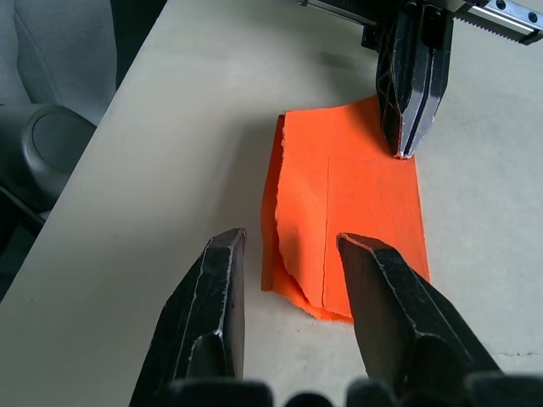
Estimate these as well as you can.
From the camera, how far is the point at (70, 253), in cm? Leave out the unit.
12.8
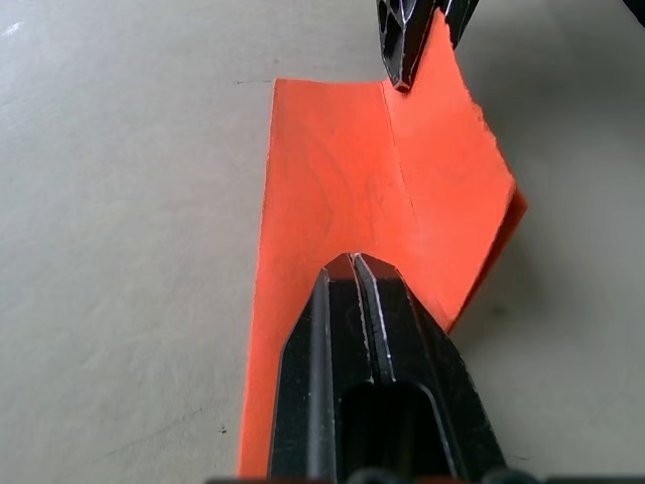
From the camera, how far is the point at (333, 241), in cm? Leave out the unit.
11.0
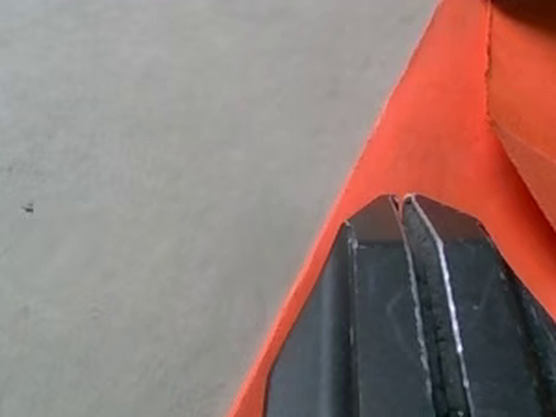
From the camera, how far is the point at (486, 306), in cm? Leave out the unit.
6.7
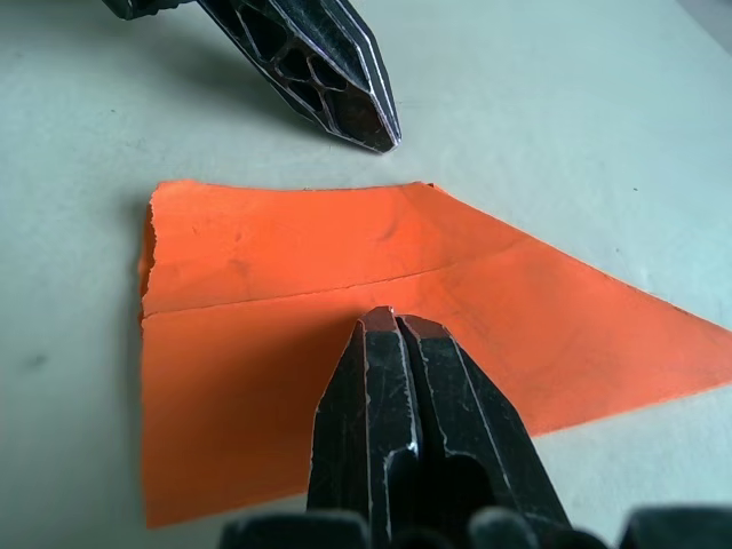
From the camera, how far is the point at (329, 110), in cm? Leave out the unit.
12.8
